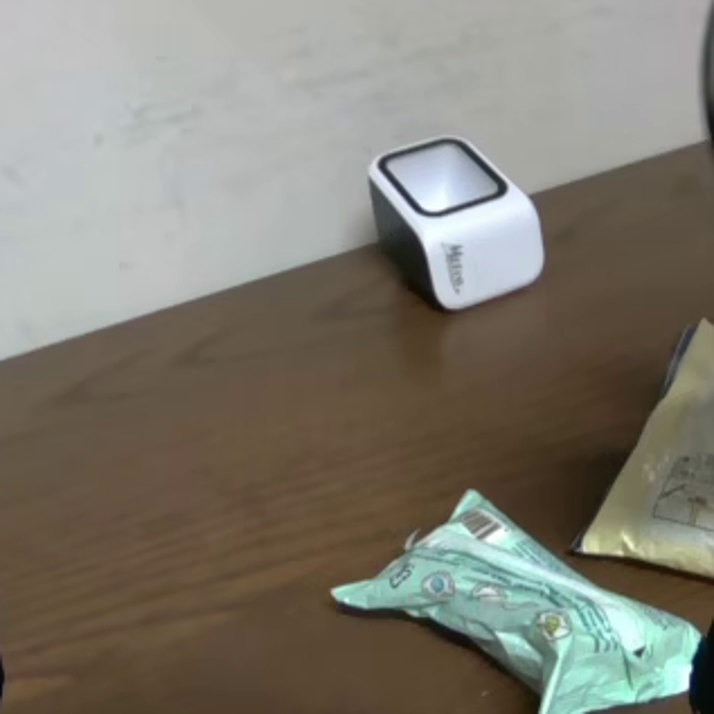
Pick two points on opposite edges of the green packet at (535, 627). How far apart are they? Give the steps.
Physical span ≈ 9.9 cm
Opposite edges: (408, 549), (651, 699)
Span in pixels = sqrt((651 - 408)^2 + (699 - 549)^2) = 286 px
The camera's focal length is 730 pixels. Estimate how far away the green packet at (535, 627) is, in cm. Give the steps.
Distance from the camera = focal length * physical span / span in pixels = 730 * 9.9 / 286 = 25.3 cm
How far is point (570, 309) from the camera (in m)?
0.480
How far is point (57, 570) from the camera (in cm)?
35.3
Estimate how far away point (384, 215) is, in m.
0.534
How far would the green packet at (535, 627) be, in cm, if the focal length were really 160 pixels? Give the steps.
Distance from the camera = focal length * physical span / span in pixels = 160 * 9.9 / 286 = 5.5 cm
